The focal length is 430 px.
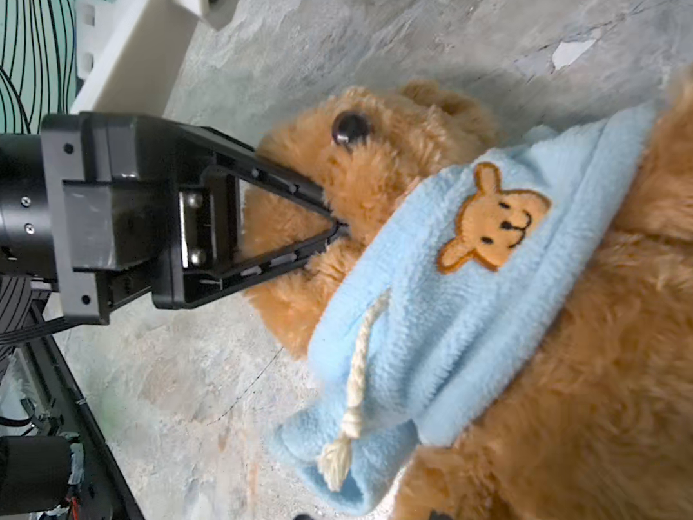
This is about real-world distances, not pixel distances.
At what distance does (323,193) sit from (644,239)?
0.354 feet

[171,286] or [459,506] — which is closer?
[459,506]

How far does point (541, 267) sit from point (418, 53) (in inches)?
8.94

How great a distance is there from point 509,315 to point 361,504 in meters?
0.08

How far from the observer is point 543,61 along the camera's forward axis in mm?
241

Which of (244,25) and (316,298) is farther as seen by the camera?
(244,25)

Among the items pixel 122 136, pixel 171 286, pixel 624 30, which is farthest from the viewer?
pixel 624 30

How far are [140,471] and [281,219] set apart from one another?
0.31 metres

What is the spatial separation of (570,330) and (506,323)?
0.02m

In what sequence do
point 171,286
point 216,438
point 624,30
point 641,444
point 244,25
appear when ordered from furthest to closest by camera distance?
point 244,25 → point 216,438 → point 624,30 → point 171,286 → point 641,444

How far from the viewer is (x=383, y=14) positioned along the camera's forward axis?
338mm

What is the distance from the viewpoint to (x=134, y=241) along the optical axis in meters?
0.15

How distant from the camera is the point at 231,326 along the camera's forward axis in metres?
0.35

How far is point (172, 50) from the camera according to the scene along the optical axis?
7.28 inches

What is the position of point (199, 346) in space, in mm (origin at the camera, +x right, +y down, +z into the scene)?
(-122, 70, 369)

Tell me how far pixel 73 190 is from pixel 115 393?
356 mm

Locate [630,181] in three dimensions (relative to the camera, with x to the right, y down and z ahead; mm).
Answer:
(80, -20, 120)

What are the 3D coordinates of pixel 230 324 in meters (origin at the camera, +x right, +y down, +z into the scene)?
(-0.091, 0.049, 0.351)

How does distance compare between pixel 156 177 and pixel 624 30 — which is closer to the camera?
pixel 156 177

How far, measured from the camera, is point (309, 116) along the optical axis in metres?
0.18

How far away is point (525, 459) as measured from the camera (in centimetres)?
11.8

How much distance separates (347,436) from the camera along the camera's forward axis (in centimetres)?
13.4

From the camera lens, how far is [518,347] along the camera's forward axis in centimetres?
11.8
